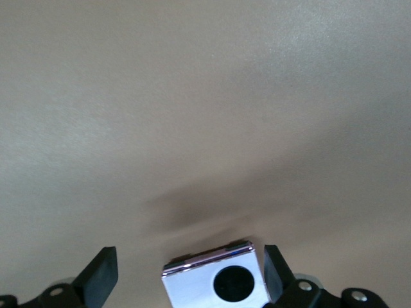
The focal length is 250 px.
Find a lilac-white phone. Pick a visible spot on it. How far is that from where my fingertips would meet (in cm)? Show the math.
Where the fingertips would meet: pixel (192, 250), depth ≈ 16.4 cm
Lilac-white phone: pixel (215, 282), depth ≈ 19.0 cm
Forward = object depth − fingertip depth = 19.0 − 16.4 = 2.6 cm
Right of the fingertips ≈ 1.6 cm
Down from the fingertips ≈ 3.5 cm
Total distance = √(forward² + right² + down²) = √(2.6² + 1.6² + 3.5²) = 4.6 cm
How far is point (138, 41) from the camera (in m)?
0.167
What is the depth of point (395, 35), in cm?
17.2
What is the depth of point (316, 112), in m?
0.181
